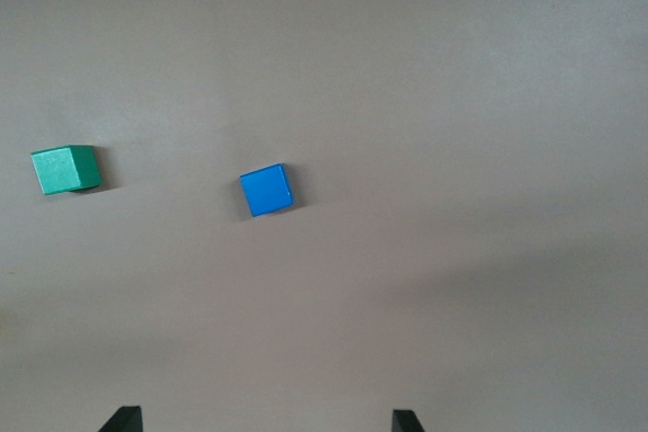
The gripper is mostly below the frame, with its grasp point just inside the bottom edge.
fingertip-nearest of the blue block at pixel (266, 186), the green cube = the blue block
